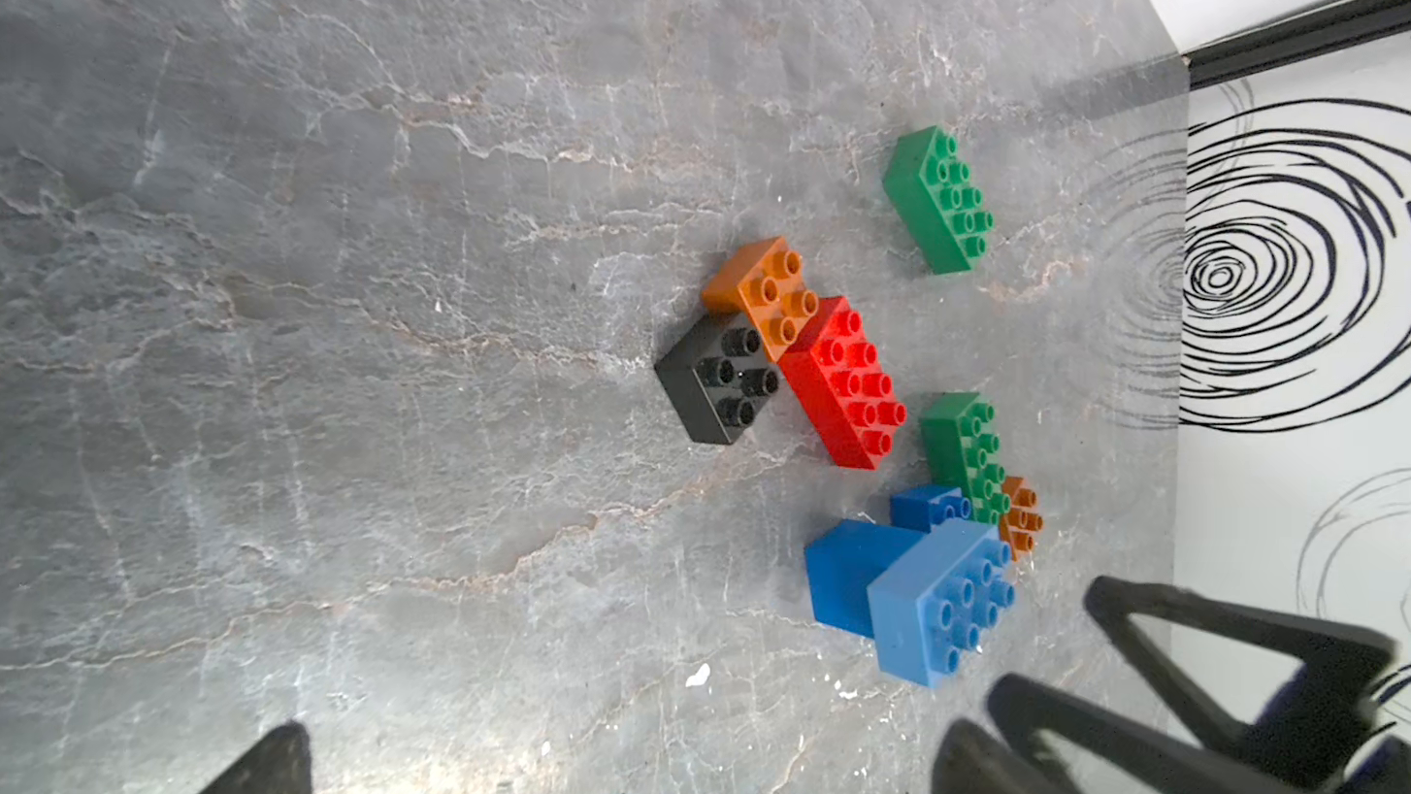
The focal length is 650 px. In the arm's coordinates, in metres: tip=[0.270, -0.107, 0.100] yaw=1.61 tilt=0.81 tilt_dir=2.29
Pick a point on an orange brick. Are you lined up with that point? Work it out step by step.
Orange brick: pixel (756, 284)
Going straight down, the gripper lands at: (388, 596)
Gap right in the image ~ 0.117 m
Gap up in the image ~ 0.082 m
Image right, in the arm's axes = (cos(yaw), sin(yaw)) = (cos(1.61), sin(1.61)) = (-0.039, 0.999)
Image up, in the arm's axes = (-sin(yaw), cos(yaw)) = (-0.999, -0.039)
Move = gap right * image right + gap up * image up = 0.117 * (-0.039, 0.999) + 0.082 * (-0.999, -0.039) = (-0.086, 0.114) m
New position = tip + move = (0.270, -0.107) + (-0.086, 0.114) = (0.184, 0.007) m
Length of the move = sqrt((-0.086)**2 + 0.114**2) = 0.143 m
Lined up (within 0.02 m)? 0.143 >= 0.02, so no
